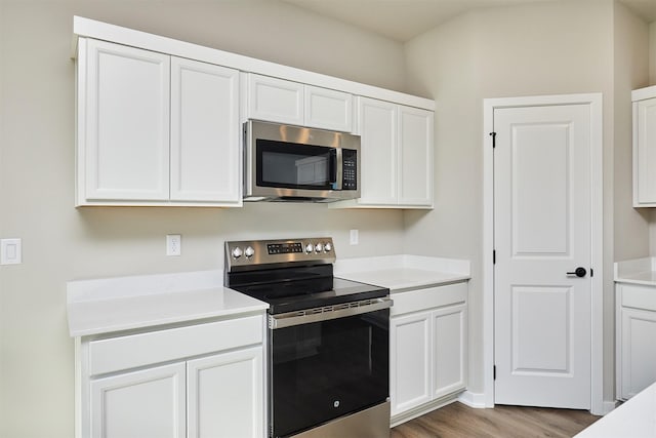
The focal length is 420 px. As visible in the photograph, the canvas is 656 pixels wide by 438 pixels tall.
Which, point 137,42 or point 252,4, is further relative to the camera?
point 252,4

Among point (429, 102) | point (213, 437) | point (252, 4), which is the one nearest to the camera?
point (213, 437)

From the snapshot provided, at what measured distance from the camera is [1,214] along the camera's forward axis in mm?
1950

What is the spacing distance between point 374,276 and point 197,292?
1.24 meters

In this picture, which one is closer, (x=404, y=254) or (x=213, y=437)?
(x=213, y=437)

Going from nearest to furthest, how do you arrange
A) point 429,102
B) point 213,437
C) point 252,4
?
point 213,437 < point 252,4 < point 429,102

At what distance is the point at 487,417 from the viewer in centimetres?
274

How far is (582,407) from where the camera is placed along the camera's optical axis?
2.80 metres

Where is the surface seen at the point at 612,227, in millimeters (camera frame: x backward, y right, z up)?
(-2787, 1891, -55)

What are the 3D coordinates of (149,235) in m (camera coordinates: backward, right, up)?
(-2.31, -0.98, -0.09)

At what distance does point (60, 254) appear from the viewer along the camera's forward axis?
2.08 metres

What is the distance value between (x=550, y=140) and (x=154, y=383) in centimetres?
278

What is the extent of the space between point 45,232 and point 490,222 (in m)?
2.65

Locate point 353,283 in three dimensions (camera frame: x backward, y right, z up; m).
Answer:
(-2.63, 0.16, -0.41)

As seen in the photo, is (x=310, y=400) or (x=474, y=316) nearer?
(x=310, y=400)

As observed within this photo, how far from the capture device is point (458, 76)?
120 inches

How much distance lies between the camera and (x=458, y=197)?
3.06 meters

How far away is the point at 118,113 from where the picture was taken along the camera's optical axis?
6.37 ft

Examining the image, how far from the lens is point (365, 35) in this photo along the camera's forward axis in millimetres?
3279

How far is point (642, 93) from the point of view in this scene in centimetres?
288

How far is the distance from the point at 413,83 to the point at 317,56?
35.0 inches

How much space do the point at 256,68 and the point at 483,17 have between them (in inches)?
67.2

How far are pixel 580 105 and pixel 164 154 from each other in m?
2.64
